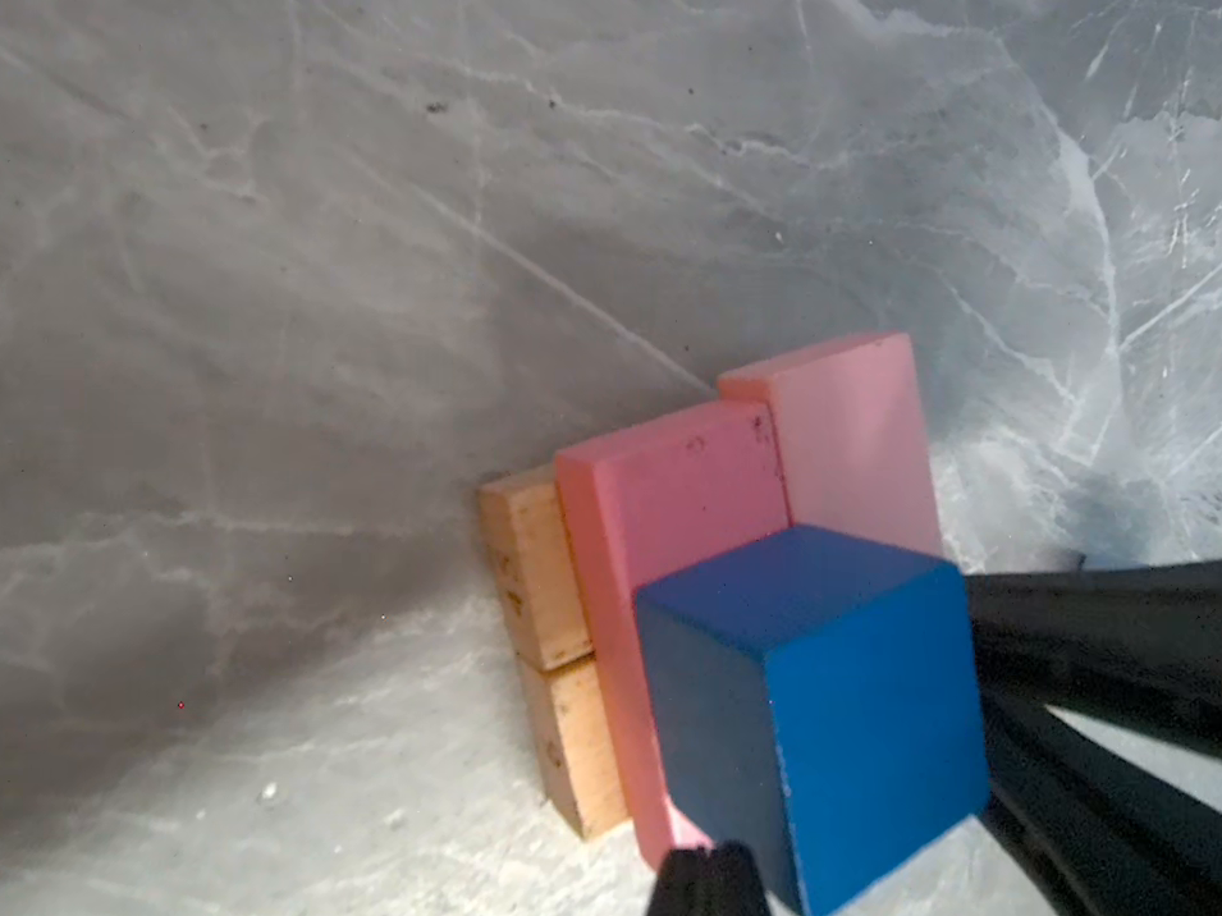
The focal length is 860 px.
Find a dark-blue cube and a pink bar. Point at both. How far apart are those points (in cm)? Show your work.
Dark-blue cube: pixel (811, 678), depth ≈ 9.0 cm
Pink bar: pixel (676, 486), depth ≈ 11.6 cm
Difference in the image plane ≈ 2.2 cm
Depth difference = 11.6 − 9.0 = 2.6 cm
Distance = √(difference in the image plane² + depth difference²) = √(2.2² + 2.6²) = 3.4 cm
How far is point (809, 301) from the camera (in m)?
0.164
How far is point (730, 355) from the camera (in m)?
0.155
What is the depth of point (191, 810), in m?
0.113
